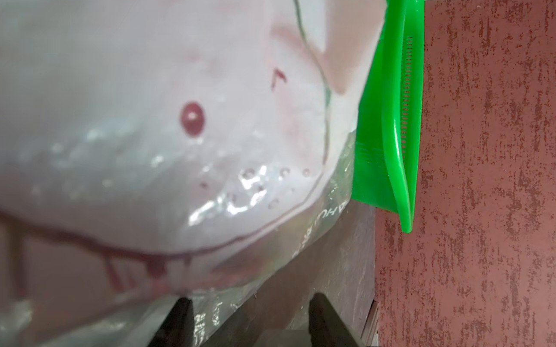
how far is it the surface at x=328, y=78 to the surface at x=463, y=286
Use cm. about 82.5 cm
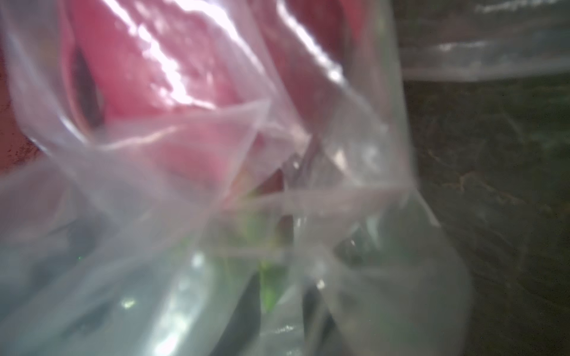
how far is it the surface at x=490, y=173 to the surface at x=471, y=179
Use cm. about 0.7 cm
